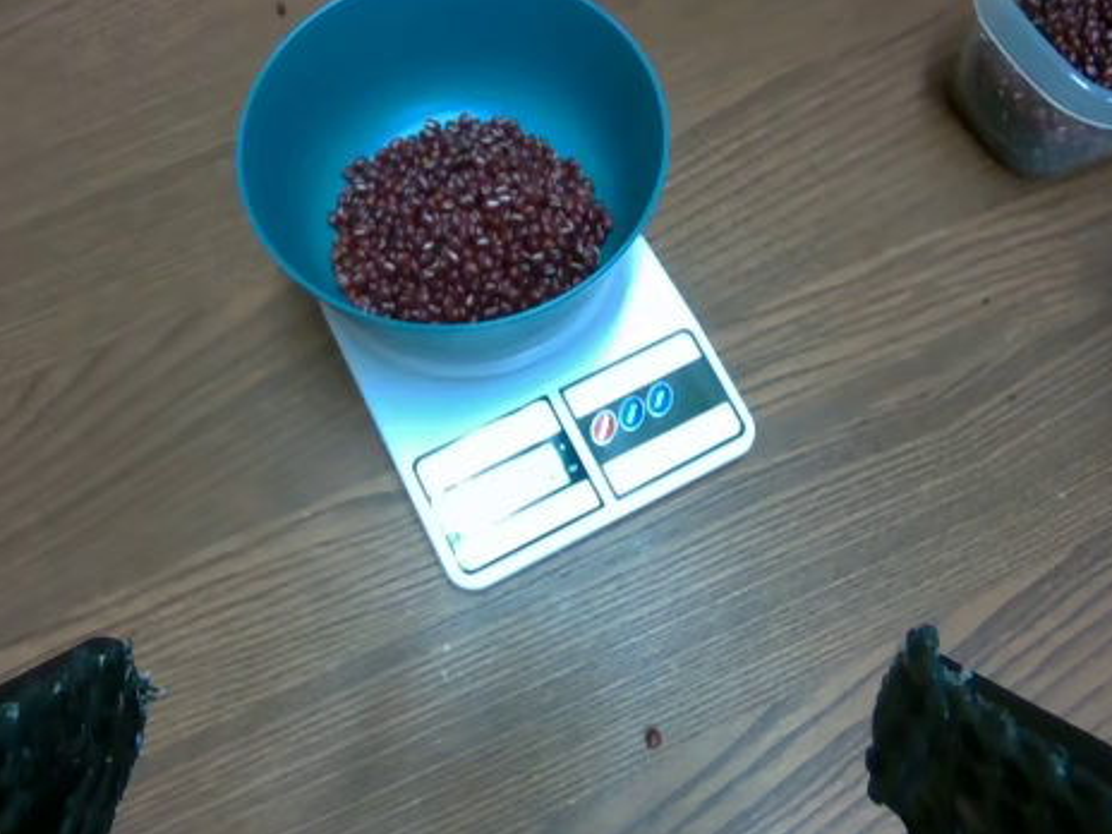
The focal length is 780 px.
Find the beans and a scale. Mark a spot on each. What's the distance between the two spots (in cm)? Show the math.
Beans: at (468, 216), depth ≈ 33.9 cm
Scale: at (518, 466), depth ≈ 34.4 cm
Difference in the image plane ≈ 11.1 cm
Depth difference = 34.4 − 33.9 = 0.5 cm
Straight-line distance = √(difference in the image plane² + depth difference²) = √(11.1² + 0.5²) = 11.1 cm
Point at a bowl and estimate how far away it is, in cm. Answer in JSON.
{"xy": [303, 97], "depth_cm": 33.2}
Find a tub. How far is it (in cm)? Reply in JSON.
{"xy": [1019, 123], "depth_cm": 37.5}
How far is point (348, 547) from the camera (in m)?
0.353
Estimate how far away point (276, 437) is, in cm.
37.1
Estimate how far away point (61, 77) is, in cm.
44.5
